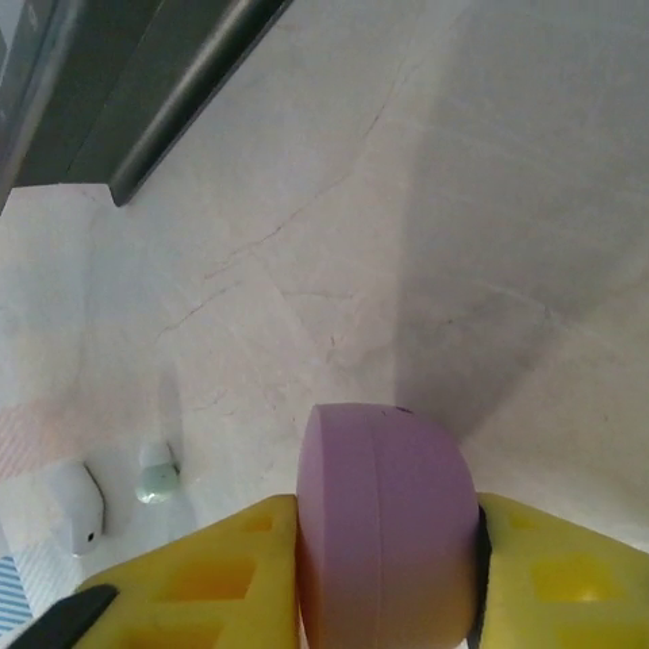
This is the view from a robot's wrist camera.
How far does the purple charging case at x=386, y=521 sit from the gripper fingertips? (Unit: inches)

0.8 in

